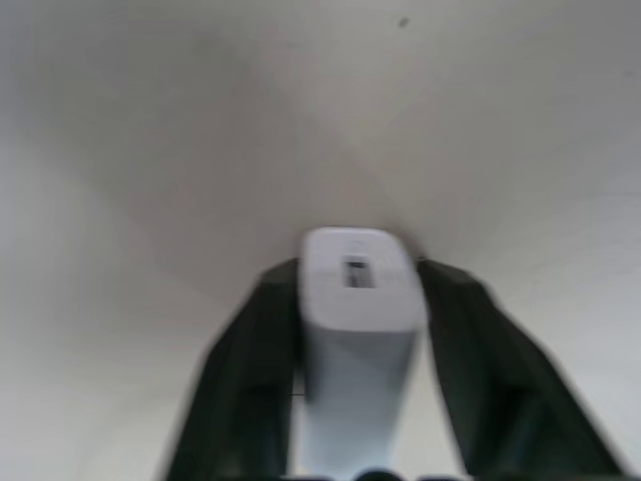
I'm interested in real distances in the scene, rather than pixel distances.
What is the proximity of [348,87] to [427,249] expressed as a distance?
0.146ft

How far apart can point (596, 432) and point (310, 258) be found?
6.1cm

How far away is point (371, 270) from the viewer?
0.292 feet

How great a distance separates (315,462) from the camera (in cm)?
9.7

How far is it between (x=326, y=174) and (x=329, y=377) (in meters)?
0.045

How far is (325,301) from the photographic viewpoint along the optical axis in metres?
0.081

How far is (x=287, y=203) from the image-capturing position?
3.76 inches

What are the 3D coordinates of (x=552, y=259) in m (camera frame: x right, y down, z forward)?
(0.060, 0.005, 0.103)

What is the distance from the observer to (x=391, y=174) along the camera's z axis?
0.303ft

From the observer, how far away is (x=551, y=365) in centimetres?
7.1

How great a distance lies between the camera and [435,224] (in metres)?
0.098

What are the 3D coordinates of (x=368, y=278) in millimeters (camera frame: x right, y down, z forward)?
(10, 8, 87)

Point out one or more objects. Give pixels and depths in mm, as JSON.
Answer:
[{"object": "white charger", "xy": [359, 291], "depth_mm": 84}]

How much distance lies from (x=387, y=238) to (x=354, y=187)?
1.5cm

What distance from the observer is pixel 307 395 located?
0.283 feet
